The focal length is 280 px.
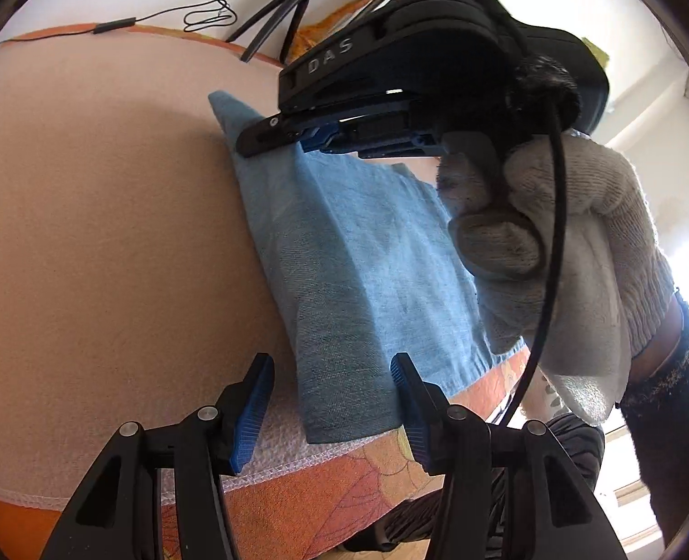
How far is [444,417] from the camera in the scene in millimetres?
75

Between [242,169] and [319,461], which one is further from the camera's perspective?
[242,169]

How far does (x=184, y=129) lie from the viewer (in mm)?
168

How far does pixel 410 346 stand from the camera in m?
0.195

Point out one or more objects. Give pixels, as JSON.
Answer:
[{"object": "white knit glove", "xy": [565, 258]}]

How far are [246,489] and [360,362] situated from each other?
0.083m

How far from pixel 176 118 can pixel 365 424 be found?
9.72 inches

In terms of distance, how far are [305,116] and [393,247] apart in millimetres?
133

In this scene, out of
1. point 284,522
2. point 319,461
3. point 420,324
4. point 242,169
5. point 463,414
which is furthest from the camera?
point 420,324

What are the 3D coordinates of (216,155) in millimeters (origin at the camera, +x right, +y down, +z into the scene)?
(-96, -94, 179)

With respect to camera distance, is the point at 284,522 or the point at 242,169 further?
the point at 242,169

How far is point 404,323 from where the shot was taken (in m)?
0.200

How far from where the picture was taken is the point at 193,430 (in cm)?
6.0

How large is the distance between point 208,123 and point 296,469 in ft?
0.838

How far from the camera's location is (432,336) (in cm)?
21.3

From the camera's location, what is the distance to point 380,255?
21.5 cm

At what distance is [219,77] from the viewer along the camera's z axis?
227 millimetres

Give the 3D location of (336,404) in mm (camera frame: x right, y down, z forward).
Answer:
(-3, 48, 100)
